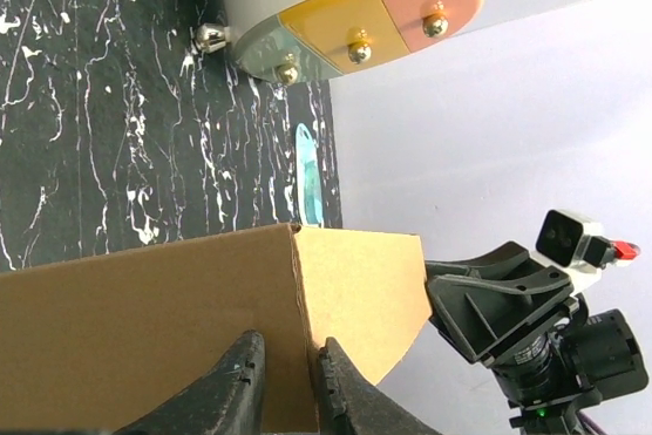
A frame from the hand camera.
If you covered the right half of this photo with your hand, would most of the cardboard at (55,346) still be visible?
yes

From the wrist camera's view, on which side of the gripper, right or left, could another object sit while sharing the metal knob at (432,28)'s side?
right

Turn this picture through a half turn: is the cardboard at (55,346) then on the left or right of it?
right

